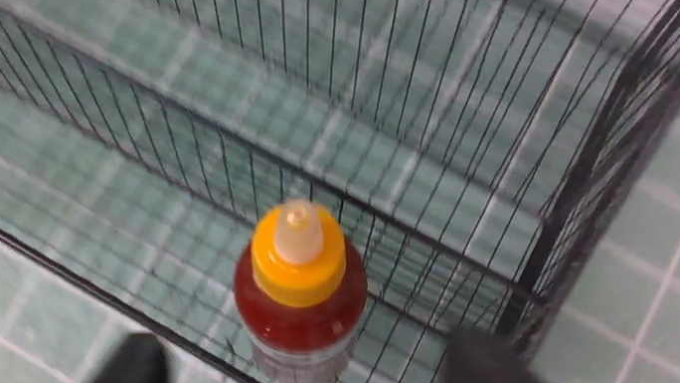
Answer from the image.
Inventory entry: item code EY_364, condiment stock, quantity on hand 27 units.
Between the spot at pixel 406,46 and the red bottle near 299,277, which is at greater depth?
spot at pixel 406,46
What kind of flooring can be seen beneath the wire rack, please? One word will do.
Tile
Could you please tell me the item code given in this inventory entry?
The item code is EY_364.
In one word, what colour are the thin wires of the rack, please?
Black
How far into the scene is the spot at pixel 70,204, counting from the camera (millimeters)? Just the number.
468
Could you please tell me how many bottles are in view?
Just one
